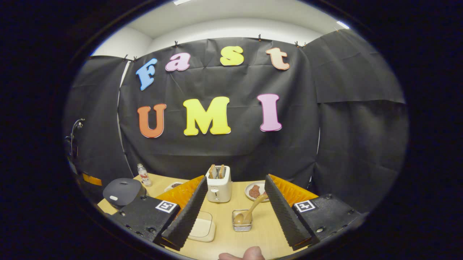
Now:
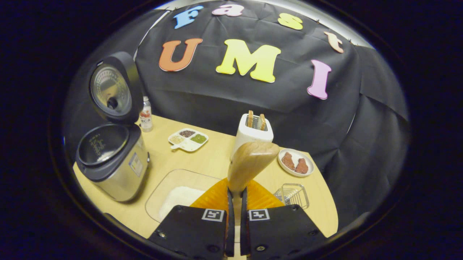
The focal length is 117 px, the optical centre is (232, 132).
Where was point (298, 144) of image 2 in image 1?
[273, 172]
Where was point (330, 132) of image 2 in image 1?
[300, 152]
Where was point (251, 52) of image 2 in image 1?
[205, 110]
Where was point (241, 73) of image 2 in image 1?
[203, 132]
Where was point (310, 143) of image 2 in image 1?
[286, 167]
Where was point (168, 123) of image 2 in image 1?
[161, 179]
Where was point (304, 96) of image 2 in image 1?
[260, 134]
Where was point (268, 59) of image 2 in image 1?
[220, 111]
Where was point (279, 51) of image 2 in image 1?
[228, 100]
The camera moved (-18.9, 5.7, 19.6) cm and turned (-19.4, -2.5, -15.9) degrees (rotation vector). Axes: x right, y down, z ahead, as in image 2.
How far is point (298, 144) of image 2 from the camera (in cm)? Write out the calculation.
In image 1: (273, 172)
Lens distortion: too large to triangulate
Depth ≈ 76.3 cm
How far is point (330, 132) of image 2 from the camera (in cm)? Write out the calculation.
In image 1: (300, 152)
Lens distortion: too large to triangulate
Depth ≈ 67.8 cm
